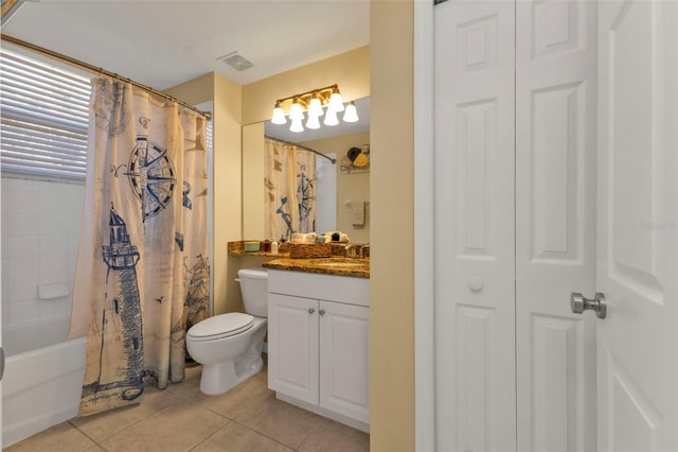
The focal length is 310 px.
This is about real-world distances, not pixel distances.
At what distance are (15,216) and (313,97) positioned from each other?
7.19ft

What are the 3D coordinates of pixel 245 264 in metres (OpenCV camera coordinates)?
(-0.82, 0.34, 2.69)

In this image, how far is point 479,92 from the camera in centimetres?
114

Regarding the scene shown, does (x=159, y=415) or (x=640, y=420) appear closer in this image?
(x=640, y=420)

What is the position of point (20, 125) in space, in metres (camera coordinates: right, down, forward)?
(-2.04, -0.64, 1.97)

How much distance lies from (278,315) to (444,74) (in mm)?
1502

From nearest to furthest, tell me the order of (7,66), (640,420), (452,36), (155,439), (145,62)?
(640,420) → (452,36) → (155,439) → (7,66) → (145,62)

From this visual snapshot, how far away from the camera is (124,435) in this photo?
1601 millimetres

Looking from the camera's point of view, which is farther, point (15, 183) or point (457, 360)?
point (15, 183)

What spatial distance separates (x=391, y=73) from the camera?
1250mm

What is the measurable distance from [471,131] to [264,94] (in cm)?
193

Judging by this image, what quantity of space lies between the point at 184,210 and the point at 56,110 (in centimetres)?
103

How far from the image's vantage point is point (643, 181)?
0.61 metres

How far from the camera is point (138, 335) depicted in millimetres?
1921

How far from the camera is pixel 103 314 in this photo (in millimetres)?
1812

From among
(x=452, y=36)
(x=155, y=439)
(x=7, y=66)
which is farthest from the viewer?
(x=7, y=66)

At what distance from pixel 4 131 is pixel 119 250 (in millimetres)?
1081

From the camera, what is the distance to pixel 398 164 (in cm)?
124

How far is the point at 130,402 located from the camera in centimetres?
185

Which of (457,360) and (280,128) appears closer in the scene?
(457,360)

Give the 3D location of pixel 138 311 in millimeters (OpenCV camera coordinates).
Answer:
(-1253, 532, 1921)

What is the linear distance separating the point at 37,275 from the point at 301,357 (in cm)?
203

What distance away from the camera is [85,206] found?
1791mm
